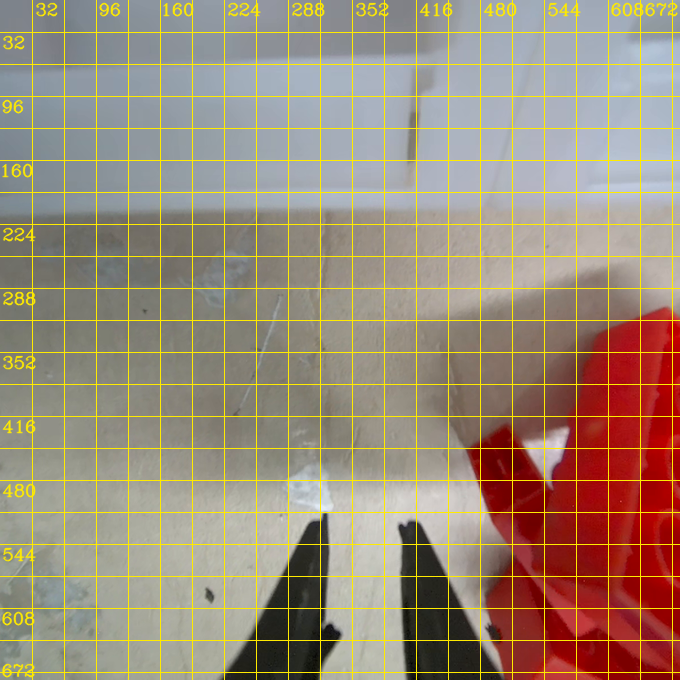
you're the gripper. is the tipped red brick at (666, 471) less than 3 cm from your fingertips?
Nope.
